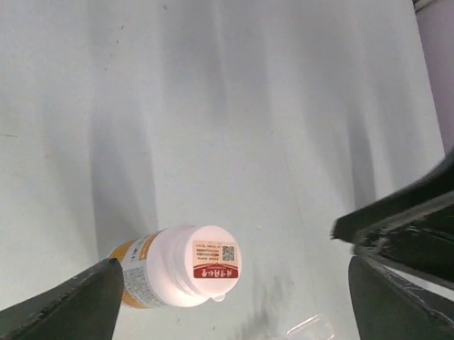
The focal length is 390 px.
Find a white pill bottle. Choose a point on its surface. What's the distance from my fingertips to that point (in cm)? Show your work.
Where the fingertips would meet: at (235, 268), depth ≈ 14.9 cm
White pill bottle: at (181, 263), depth ≈ 20.6 cm
Forward = object depth − fingertip depth = 20.6 − 14.9 = 5.7 cm
Right of the fingertips ≈ -2.9 cm
Down from the fingertips ≈ 0.5 cm
Total distance = √(forward² + right² + down²) = √(5.7² + (-2.9)² + 0.5²) = 6.4 cm
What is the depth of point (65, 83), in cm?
28.8
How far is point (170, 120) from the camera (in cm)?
34.3
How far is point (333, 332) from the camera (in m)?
0.429
